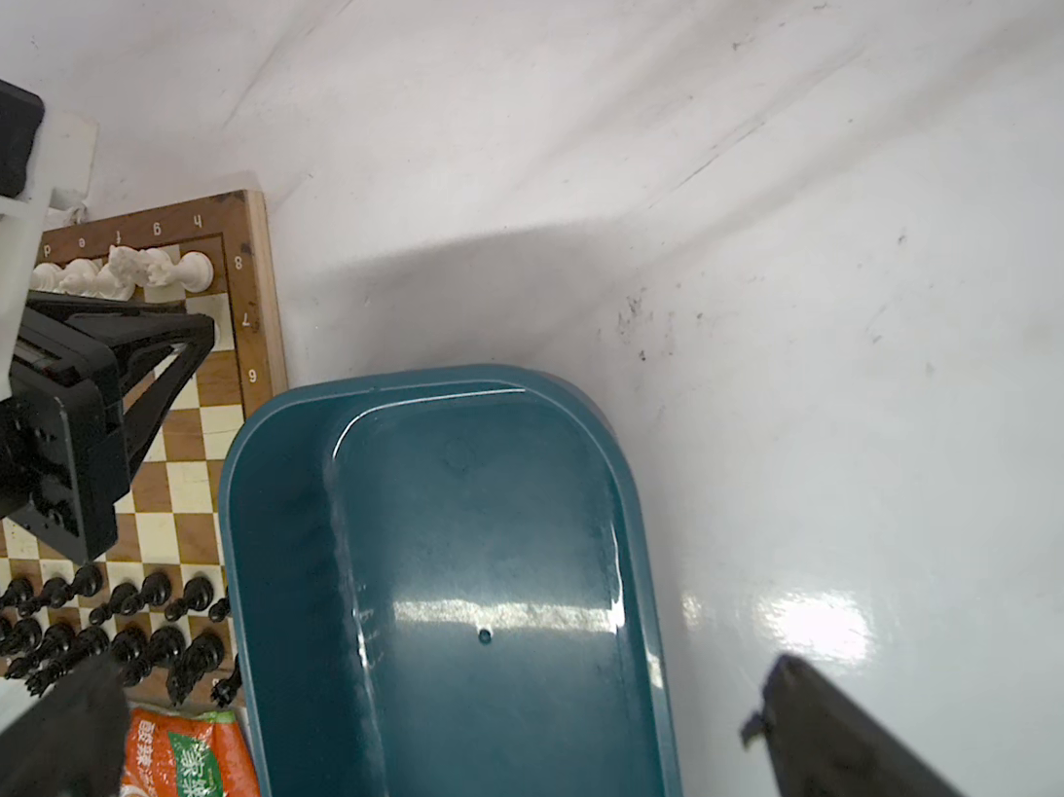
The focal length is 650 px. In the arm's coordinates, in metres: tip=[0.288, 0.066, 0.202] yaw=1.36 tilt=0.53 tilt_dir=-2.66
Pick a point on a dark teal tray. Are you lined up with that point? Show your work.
Dark teal tray: pixel (433, 528)
Spot straight below the gripper: (594, 419)
Gap right in the image ≈ -0.071 m
Gap up in the image ≈ -0.053 m
Image right, in the arm's axes = (cos(yaw), sin(yaw)) = (cos(1.36), sin(1.36)) = (0.209, 0.978)
Image up, in the arm's axes = (-sin(yaw), cos(yaw)) = (-0.978, 0.209)
Move = gap right * image right + gap up * image up = -0.071 * (0.209, 0.978) + (-0.053) * (-0.978, 0.209) = (0.037, -0.081) m
Goal = tip + move = (0.288, 0.066) + (0.037, -0.081) = (0.325, -0.015) m
Length of the move = sqrt(0.037^2 + (-0.081)^2) = 0.089 m
Lined up (within 0.02 m)? 0.089 >= 0.02, so no
